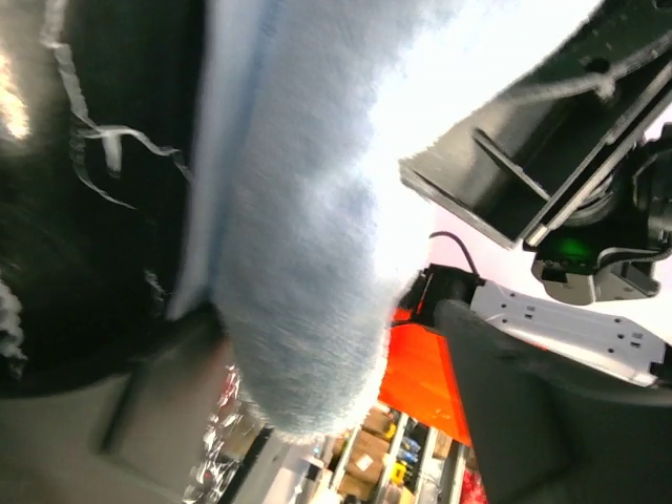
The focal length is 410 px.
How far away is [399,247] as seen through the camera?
0.10 meters

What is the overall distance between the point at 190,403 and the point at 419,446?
266.7 cm

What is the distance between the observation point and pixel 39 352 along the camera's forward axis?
8.5 centimetres

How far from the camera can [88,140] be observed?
0.254 ft

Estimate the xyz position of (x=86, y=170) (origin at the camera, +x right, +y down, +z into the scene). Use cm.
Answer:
(-4.9, -1.7, 7.9)

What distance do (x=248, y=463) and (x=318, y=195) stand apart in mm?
291

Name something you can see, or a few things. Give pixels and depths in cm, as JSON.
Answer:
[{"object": "fuzzy roll", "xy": [306, 232], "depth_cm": 9.6}]

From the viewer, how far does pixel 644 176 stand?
215 millimetres

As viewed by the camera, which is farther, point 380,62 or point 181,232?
point 181,232

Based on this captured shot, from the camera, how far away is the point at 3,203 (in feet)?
0.22

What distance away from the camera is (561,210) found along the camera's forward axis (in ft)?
0.52

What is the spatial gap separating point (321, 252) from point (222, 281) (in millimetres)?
32

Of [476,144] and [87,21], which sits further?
[476,144]

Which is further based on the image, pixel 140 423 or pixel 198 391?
pixel 198 391

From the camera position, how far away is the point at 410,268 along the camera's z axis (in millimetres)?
106

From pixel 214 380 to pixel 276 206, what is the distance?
2.51 inches

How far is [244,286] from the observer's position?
0.11 meters

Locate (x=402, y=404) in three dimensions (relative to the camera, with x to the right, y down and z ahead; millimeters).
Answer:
(118, 270, 740)
